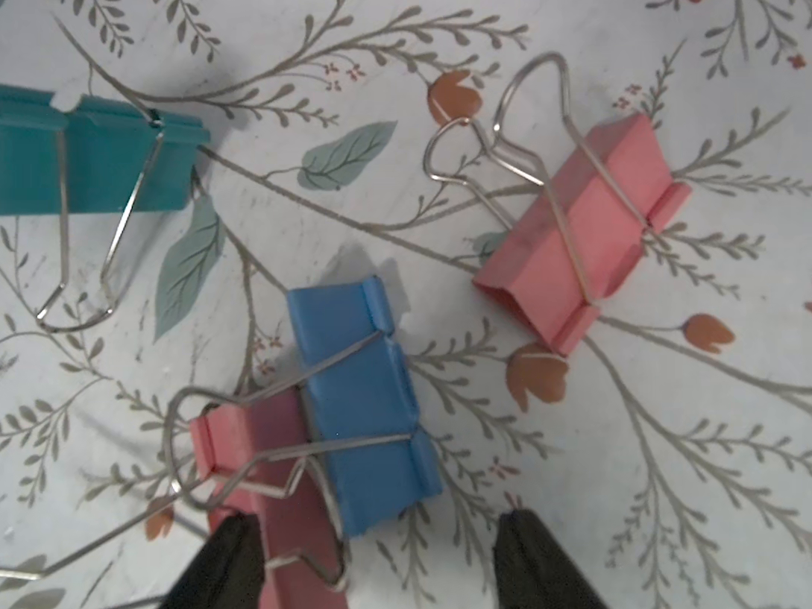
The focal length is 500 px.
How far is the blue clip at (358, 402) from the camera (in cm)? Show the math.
Physical size ≈ 2.6 cm
Opposite edges: (307, 419), (412, 386)
Size in pixels = √((412 − 307)² + (419 − 386)²) = 110 px
Depth = focal length × physical size / size in pixels = 500 × 2.6 / 110 = 11.8 cm
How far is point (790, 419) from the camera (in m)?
0.12
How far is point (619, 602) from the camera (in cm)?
11.2
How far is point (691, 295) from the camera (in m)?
0.12
